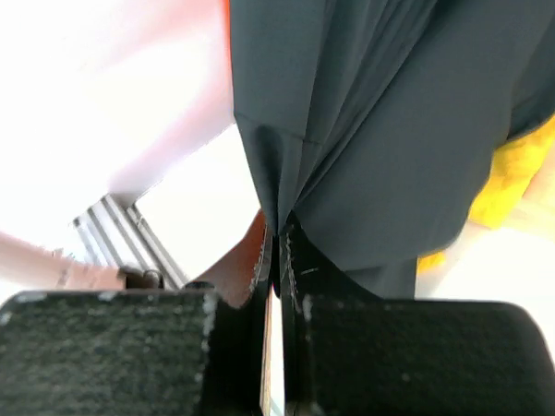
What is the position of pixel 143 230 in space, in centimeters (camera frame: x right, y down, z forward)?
(-23.3, 3.8, 62.1)

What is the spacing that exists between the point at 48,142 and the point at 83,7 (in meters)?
0.192

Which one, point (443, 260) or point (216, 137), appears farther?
point (216, 137)

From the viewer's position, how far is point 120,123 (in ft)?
1.860

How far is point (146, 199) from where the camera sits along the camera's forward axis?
26.02 inches

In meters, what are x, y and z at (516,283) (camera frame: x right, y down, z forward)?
(0.276, 0.088, 0.415)

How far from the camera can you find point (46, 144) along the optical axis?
0.514 meters

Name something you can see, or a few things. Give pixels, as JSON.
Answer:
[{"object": "black shorts", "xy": [374, 114]}]

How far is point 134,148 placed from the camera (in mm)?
606

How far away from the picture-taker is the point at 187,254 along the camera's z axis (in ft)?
1.843

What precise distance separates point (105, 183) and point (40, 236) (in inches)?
5.25

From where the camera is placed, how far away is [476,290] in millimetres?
427

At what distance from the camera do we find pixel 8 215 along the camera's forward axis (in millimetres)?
531

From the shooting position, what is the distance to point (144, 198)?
0.664 metres

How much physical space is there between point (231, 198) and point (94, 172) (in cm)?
22.6

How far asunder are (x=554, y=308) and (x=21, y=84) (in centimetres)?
69.0

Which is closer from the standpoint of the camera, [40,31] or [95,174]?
[40,31]
